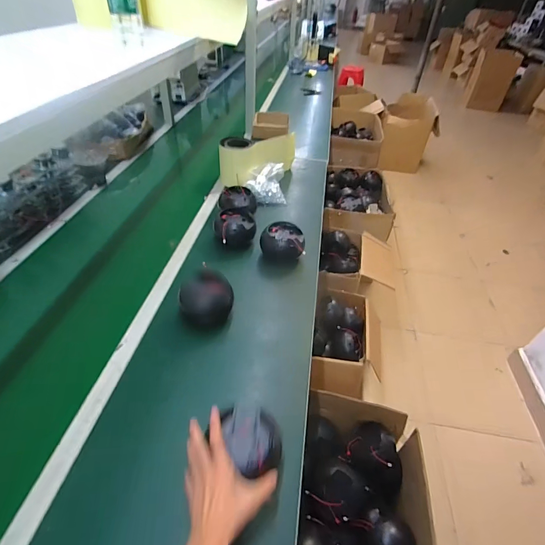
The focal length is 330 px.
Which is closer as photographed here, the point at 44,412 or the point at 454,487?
the point at 44,412

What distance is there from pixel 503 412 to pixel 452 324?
1.798 ft

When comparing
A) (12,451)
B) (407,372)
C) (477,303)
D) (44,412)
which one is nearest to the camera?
(12,451)

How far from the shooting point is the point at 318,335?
1.29m

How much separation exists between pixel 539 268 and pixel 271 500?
2173 millimetres

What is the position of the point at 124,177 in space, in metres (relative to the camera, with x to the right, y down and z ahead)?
(-0.657, -0.420, 1.480)

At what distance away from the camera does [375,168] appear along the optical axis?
2029 millimetres

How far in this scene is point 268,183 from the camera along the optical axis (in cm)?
123.7

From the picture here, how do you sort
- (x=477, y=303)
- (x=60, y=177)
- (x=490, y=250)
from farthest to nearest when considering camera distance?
(x=490, y=250) > (x=477, y=303) > (x=60, y=177)

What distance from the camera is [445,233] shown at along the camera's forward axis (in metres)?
2.44

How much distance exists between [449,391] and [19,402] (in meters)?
1.69

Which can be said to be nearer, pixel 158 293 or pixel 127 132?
pixel 158 293

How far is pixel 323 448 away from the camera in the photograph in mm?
926

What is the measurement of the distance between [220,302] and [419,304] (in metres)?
1.58

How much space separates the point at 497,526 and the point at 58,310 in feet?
5.07

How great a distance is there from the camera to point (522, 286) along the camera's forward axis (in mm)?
1881

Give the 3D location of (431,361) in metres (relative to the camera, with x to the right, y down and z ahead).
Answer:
(0.803, 0.447, 1.678)

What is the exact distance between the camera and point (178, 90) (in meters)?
1.94

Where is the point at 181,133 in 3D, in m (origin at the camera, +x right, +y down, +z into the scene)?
(-0.521, -0.796, 1.914)

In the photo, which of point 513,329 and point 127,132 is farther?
point 513,329

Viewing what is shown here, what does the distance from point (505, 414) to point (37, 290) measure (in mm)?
1928

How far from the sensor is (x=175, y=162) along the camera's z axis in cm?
185.1

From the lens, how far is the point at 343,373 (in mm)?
1247
